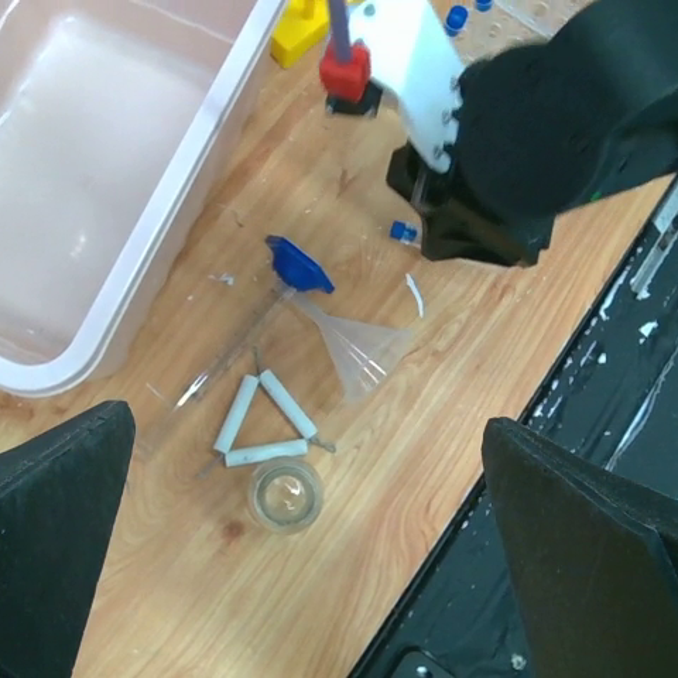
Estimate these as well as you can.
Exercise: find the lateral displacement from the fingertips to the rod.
I need to move sideways to line up with the rod, and the move is 1.5 cm left.

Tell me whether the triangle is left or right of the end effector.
To line up with the triangle, the gripper must shift left.

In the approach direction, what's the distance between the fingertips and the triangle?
Looking down the gripper's axis, the fingertips are behind the triangle by 14.4 cm.

